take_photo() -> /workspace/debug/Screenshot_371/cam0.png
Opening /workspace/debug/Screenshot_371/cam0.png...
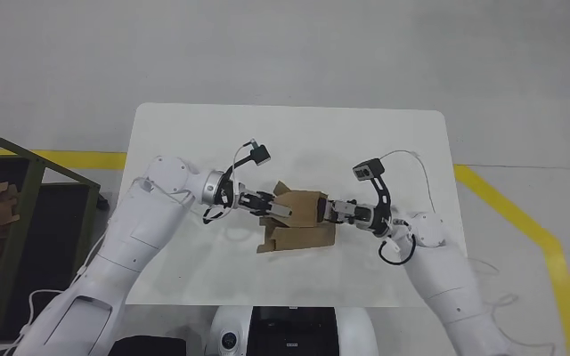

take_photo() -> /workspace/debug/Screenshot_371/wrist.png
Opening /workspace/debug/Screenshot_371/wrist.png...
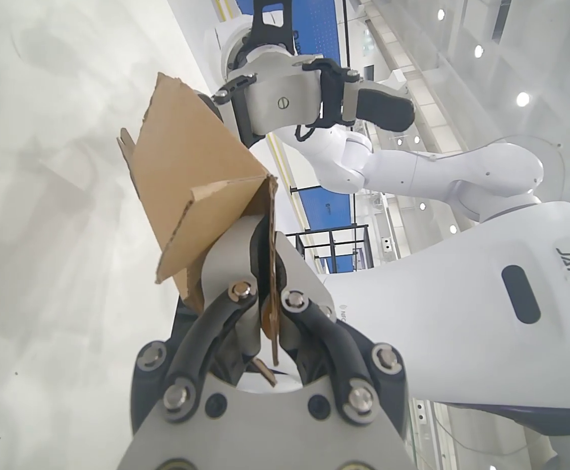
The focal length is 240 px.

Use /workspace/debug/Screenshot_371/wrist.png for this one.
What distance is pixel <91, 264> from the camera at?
0.227 metres
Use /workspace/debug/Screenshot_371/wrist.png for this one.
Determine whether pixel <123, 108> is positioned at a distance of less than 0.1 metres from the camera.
no
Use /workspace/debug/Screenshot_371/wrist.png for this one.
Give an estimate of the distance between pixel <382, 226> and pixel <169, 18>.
5.431 metres
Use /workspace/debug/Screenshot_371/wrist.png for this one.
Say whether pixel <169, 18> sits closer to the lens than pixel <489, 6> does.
yes
